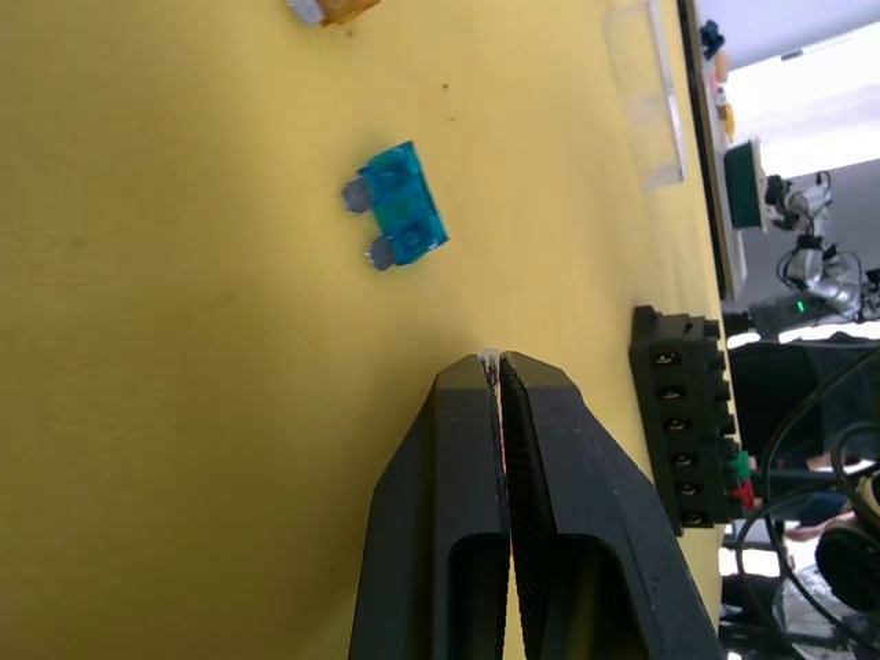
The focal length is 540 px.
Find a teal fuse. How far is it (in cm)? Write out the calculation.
Position in the image: (389, 186)
Endpoints: (372, 158), (415, 260)
Span in the image = sqrt((415 - 372)^2 + (260 - 158)^2) = 111 px
True span: about 1.8 cm
Distance = focal length * true span / span in the image = 540 * 1.8 / 111 = 8.8 cm
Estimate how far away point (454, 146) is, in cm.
11.5
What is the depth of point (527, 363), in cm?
9.7
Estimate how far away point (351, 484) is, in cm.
7.7
